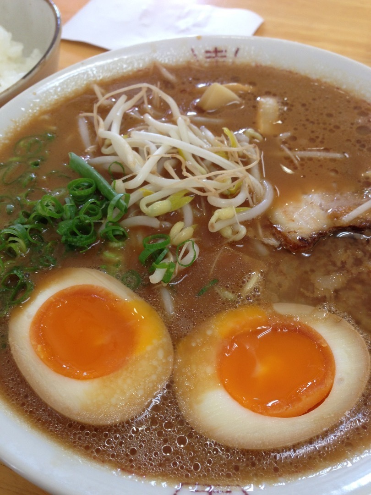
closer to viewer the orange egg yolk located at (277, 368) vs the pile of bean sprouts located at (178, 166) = orange egg yolk
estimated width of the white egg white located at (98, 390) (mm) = 43
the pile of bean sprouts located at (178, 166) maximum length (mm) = 77
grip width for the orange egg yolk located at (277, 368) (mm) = 36
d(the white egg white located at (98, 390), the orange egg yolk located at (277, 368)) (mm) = 55
